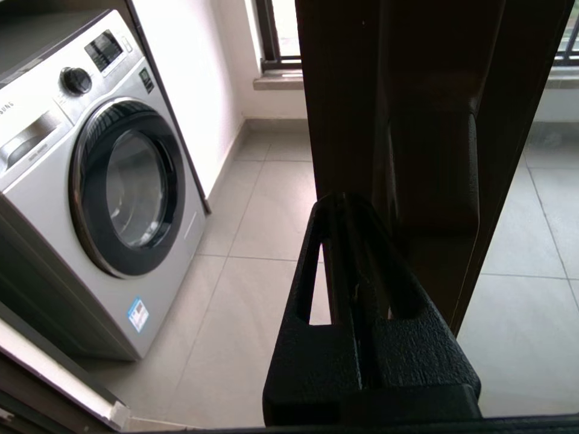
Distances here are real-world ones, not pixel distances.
Prompt: Next, the distance between the spot at pixel <98, 212> and the spot at pixel <562, 207>.
Response: It's about 142 cm.

Prompt: Work out how far the spot at pixel <500, 352> is from the spot at pixel <149, 340>.
Response: Somewhere around 102 cm.

Prompt: Which is closer to where the photo was taken from, the spot at pixel <3, 50> or the spot at pixel <562, 207>?
Response: The spot at pixel <3, 50>, it seems.

Prompt: Is the spot at pixel <165, 292> more than 100 cm from where the picture was taken? (yes/no)
Response: Yes

Prompt: Work out whether the spot at pixel <98, 212> or the spot at pixel <179, 121> is the more distant one.
Response: It would be the spot at pixel <179, 121>.

Prompt: Is the spot at pixel <500, 352> out past 80 cm from the camera? (yes/no)
Response: Yes

Prompt: Length of the straight line joining the spot at pixel <179, 121> and the spot at pixel <3, 50>?
Response: They're about 59 cm apart.

Prompt: Distance of the spot at pixel <149, 340> from the lens?
Response: Looks like 122 cm.

